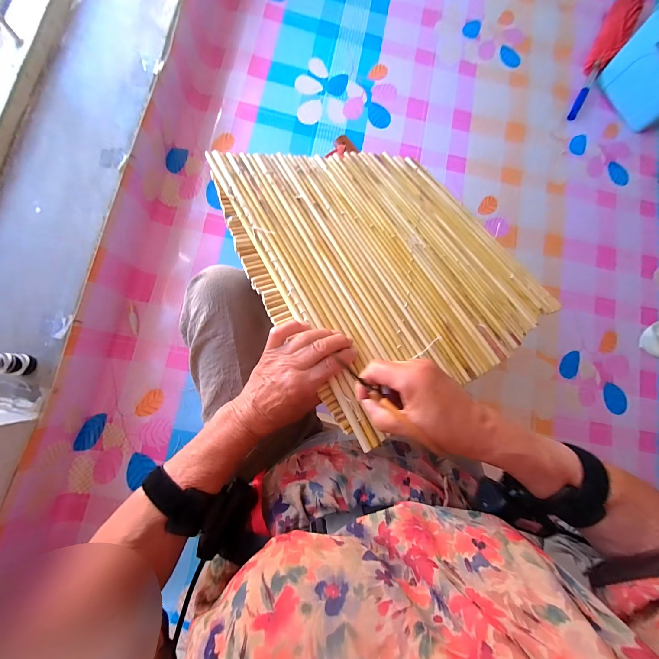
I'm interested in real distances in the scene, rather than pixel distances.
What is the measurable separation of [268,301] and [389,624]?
0.28 m

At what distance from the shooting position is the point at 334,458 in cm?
32.0

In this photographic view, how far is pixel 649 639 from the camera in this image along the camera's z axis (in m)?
0.20

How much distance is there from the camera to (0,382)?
1.779 feet

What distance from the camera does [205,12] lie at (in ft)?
2.57

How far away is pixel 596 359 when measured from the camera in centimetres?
79.3

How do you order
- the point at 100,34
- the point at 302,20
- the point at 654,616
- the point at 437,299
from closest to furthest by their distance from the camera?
1. the point at 654,616
2. the point at 437,299
3. the point at 100,34
4. the point at 302,20

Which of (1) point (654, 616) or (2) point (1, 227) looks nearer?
(1) point (654, 616)

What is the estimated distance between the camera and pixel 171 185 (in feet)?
2.49

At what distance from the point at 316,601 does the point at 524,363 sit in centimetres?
80.4

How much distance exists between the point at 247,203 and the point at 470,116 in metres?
0.88

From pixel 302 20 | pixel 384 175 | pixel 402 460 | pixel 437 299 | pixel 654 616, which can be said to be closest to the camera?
pixel 654 616

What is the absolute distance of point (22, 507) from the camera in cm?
55.7

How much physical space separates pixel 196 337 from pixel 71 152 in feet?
1.93

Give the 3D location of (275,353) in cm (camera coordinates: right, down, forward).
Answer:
(-5.7, 2.5, 30.6)

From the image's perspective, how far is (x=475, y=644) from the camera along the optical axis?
0.524 feet

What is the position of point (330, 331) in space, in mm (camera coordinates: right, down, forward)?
(1, 2, 320)

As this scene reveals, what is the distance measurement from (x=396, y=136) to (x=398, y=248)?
0.61 metres

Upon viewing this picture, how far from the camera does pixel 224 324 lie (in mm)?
343

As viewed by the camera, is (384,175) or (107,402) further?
(107,402)

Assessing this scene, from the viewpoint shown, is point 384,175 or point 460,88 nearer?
point 384,175

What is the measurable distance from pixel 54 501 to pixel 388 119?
1270 millimetres

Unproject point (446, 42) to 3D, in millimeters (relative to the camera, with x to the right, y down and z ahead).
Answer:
(365, -894, 909)
